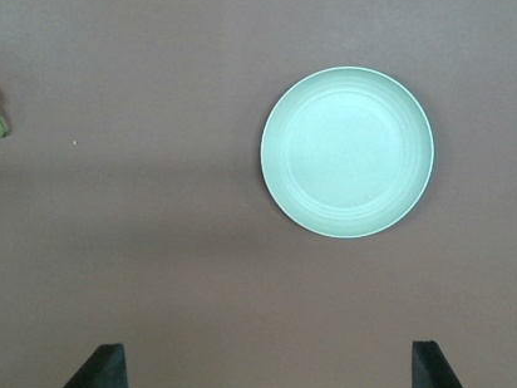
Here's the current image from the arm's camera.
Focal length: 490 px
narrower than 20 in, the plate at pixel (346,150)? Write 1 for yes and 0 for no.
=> 1
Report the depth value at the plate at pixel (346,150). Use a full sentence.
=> The depth of the plate at pixel (346,150) is 64.9 cm.
